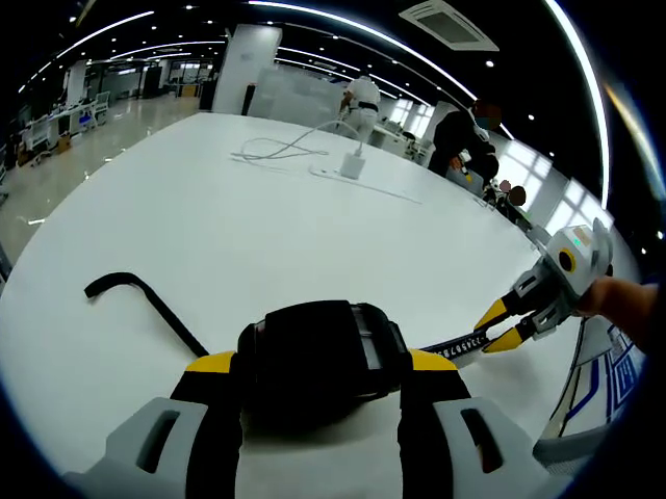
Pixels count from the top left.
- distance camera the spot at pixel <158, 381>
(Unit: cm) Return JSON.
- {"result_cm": 9.5}
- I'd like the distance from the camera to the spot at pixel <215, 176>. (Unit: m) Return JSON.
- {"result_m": 0.312}
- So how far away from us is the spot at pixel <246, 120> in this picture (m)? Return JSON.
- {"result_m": 0.712}
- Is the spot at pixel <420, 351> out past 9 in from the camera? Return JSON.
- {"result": false}
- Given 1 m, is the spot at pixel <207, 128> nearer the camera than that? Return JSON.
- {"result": true}
